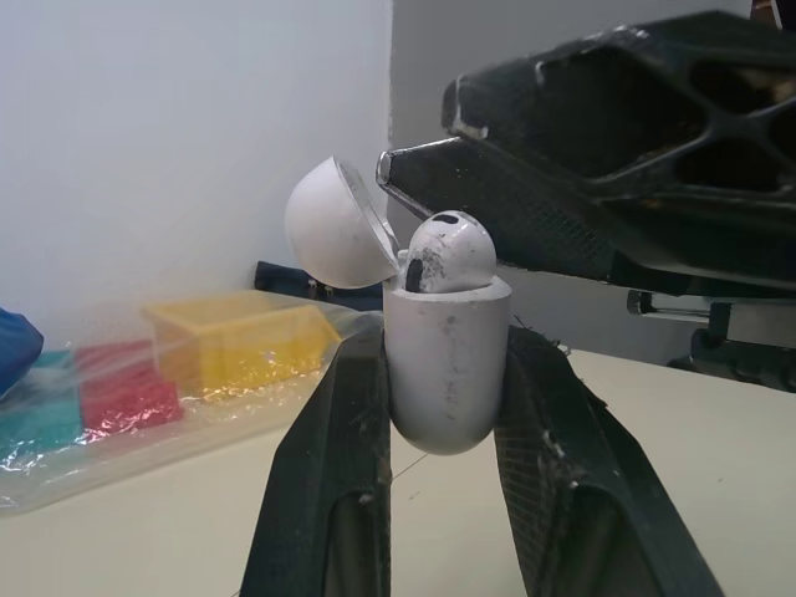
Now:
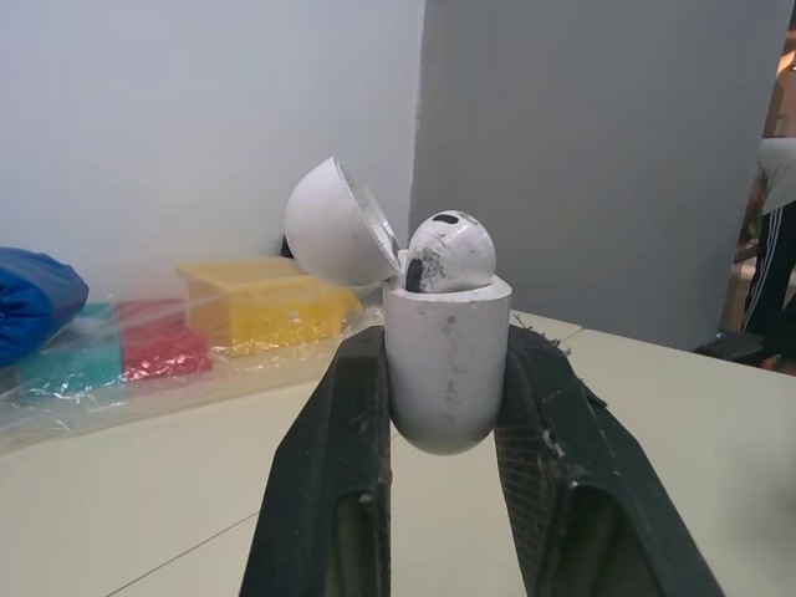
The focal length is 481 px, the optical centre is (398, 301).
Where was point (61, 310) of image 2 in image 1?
[11, 365]
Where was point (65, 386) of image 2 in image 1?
[12, 456]
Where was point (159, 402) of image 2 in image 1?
[123, 465]
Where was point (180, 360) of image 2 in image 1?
[146, 415]
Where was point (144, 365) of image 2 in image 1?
[105, 424]
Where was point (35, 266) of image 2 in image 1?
out of view
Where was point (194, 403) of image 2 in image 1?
[163, 463]
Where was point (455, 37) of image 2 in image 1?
[424, 62]
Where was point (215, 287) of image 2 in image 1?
[184, 330]
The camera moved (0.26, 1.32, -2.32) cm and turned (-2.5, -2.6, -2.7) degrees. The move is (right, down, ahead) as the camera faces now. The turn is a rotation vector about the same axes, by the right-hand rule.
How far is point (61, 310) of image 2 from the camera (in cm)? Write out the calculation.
In image 1: (11, 365)
Lens distortion: too large to triangulate
Depth by eye ~ 40.0 cm
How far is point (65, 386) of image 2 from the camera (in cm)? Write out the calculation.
In image 1: (12, 456)
Lens distortion: too large to triangulate
Depth by eye ~ 36.1 cm
